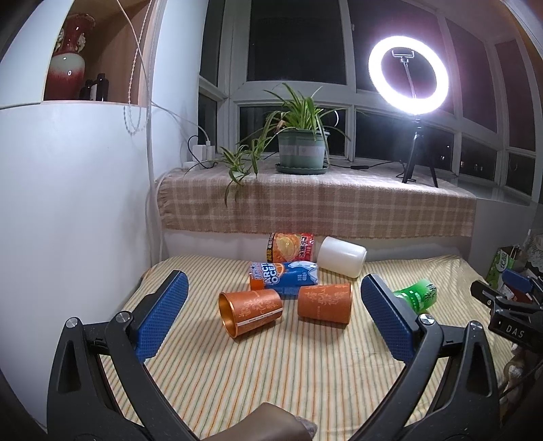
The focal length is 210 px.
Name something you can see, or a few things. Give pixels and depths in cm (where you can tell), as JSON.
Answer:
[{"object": "white wall", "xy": [68, 203]}, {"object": "blue cup", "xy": [283, 277], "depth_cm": 34.8}, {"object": "window ledge", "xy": [316, 207]}, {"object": "white cup", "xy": [342, 256], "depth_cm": 40.8}, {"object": "potted plant", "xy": [300, 149], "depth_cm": 51.6}, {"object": "orange-red cup", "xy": [289, 247], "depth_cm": 42.3}]

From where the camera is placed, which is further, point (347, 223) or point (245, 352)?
point (347, 223)

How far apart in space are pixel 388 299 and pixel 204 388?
9.90 inches

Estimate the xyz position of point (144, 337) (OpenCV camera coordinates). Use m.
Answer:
(-0.050, 0.048, 0.060)

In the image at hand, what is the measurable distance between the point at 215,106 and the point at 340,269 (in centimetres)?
103.9

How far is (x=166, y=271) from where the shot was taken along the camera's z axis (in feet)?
1.424

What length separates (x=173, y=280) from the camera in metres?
0.092

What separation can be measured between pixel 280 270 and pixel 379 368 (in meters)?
0.237

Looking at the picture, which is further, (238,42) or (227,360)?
(238,42)

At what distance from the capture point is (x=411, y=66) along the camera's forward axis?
1.294ft

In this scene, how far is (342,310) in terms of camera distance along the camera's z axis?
27.3cm

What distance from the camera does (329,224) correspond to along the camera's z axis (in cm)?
47.1

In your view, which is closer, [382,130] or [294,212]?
[294,212]

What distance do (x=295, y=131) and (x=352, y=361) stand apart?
1.639ft

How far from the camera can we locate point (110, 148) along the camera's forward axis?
31.3cm

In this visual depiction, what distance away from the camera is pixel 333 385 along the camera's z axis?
7.59 inches

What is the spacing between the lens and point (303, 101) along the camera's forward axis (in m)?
0.512

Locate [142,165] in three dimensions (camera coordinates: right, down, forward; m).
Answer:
(-0.320, -0.122, 0.431)
